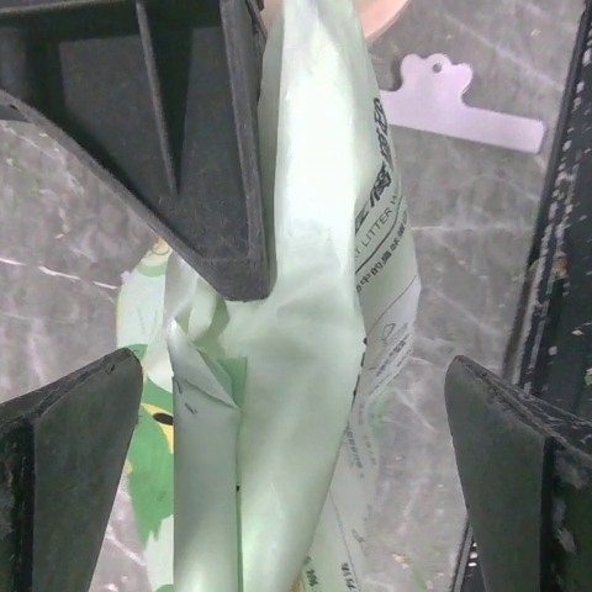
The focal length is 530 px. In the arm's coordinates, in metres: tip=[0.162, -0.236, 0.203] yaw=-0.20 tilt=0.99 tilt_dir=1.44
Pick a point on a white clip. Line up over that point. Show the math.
White clip: at (426, 107)
Going straight down, the gripper lands at: (292, 361)
Error right in the picture: about 0.058 m
Error up in the picture: about 0.160 m
Picture right, in the arm's axes = (cos(yaw), sin(yaw)) = (cos(-0.20), sin(-0.20)) = (0.980, -0.199)
Picture up, in the arm's axes = (-sin(yaw), cos(yaw)) = (0.199, 0.980)
Move = error right * picture right + error up * picture up = 0.058 * (0.980, -0.199) + 0.160 * (0.199, 0.980) = (0.089, 0.145) m
New position = tip + move = (0.162, -0.236) + (0.089, 0.145) = (0.251, -0.091) m
Distance to move = sqrt(0.089^2 + 0.145^2) = 0.170 m
Already lined up (within 0.02 m)? 0.170 >= 0.02, so no
